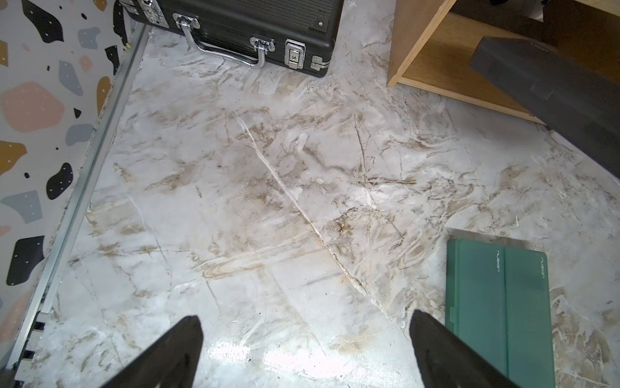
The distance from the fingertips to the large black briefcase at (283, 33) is 315 mm.
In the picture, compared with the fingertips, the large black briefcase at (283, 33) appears higher.
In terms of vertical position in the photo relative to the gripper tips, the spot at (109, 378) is further down.
